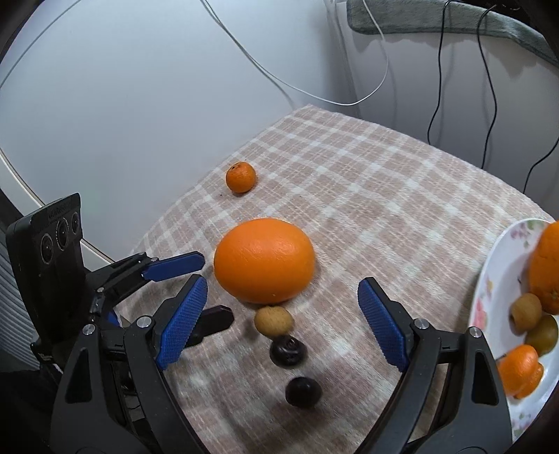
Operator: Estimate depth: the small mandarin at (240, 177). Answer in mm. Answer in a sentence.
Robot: In this image, the depth of the small mandarin at (240, 177) is roughly 251 mm.
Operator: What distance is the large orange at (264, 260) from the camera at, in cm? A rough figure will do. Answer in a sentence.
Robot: The large orange at (264, 260) lies at roughly 14 cm from the camera.
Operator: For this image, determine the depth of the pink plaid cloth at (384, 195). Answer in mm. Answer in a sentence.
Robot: The pink plaid cloth at (384, 195) appears at a camera distance of 190 mm.
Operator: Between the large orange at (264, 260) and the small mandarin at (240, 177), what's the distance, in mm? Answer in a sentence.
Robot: The large orange at (264, 260) and the small mandarin at (240, 177) sit about 144 mm from each other.
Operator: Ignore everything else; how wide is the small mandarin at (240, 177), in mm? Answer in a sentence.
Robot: The width across the small mandarin at (240, 177) works out to 39 mm.
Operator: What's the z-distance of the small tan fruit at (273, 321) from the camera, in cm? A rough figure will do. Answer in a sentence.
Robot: In camera coordinates, the small tan fruit at (273, 321) has a depth of 14 cm.
